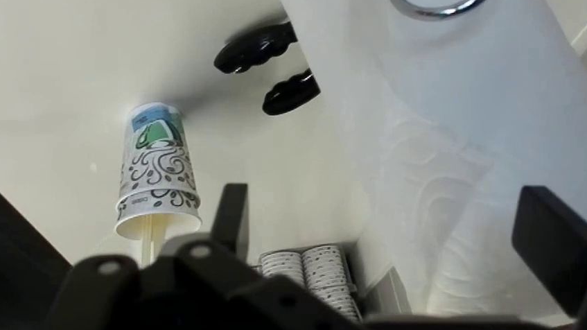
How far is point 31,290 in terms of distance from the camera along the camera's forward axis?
3724mm

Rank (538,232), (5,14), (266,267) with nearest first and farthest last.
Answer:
(538,232) → (5,14) → (266,267)

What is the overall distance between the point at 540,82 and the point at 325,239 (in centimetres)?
97.7

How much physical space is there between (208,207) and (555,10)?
0.60 meters

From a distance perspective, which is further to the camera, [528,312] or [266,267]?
[266,267]

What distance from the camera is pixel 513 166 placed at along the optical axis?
0.630 feet

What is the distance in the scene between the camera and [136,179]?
0.52 metres

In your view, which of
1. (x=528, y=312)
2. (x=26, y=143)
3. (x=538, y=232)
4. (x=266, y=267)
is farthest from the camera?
(x=266, y=267)

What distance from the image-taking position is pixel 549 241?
14.2cm

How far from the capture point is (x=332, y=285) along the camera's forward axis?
3.744ft

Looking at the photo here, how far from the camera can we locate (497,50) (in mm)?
204

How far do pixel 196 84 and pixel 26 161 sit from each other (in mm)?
251

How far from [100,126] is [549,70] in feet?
1.66

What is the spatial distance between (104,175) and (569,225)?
653 mm

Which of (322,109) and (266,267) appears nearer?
(322,109)

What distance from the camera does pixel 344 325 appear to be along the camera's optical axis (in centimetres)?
8.6

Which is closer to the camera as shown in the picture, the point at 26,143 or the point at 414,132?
the point at 414,132

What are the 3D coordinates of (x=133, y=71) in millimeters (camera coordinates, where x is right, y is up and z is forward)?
(-164, 96, 515)

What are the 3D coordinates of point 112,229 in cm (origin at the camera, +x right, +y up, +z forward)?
(-31.2, -11.0, 87.4)

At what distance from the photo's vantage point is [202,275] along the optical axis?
0.11 meters

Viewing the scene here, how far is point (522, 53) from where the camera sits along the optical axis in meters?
0.20

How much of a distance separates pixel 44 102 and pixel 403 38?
44.5 cm

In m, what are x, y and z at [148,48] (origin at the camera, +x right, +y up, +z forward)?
(-0.140, 0.113, 0.489)
